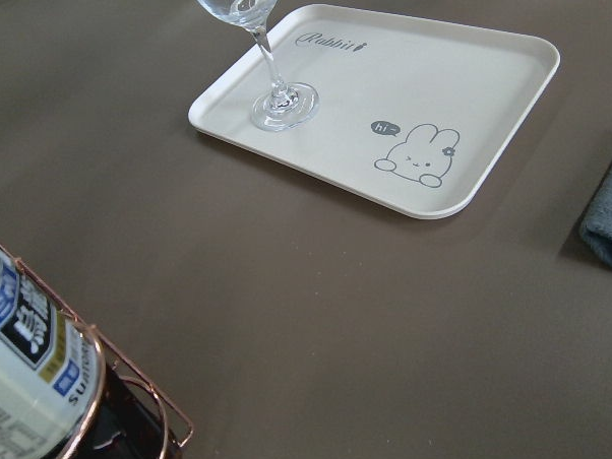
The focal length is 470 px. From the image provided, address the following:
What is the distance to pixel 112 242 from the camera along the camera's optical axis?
423mm

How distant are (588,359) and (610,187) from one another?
0.381 feet

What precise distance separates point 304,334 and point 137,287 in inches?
5.97

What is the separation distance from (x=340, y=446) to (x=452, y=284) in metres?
0.12

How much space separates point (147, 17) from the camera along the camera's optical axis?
0.68 m

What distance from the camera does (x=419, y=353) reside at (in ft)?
0.96

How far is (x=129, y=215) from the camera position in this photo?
0.44m

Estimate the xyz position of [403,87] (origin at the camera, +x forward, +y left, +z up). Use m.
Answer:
(0.441, -0.091, 0.134)

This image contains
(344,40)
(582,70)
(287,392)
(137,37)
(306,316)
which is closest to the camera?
(287,392)

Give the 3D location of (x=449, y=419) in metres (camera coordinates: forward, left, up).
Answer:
(0.267, -0.082, -0.108)

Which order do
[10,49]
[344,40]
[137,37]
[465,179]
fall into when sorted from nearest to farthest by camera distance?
[465,179], [344,40], [137,37], [10,49]

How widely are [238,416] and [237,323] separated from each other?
6.5cm

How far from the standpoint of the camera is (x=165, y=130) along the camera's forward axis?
50.2cm

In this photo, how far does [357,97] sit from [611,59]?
21.8cm

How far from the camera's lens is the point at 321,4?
0.55 metres

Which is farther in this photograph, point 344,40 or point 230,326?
point 344,40

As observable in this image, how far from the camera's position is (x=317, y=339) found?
31.7cm

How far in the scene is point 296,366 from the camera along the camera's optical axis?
12.18 inches

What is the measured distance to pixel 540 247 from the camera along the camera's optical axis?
1.028 feet

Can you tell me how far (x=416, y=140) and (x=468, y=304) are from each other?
15.6 centimetres

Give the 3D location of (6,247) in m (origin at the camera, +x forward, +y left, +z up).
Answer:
(0.457, 0.291, -0.017)

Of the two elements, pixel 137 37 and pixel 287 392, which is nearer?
pixel 287 392

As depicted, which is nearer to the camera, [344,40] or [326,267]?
[326,267]
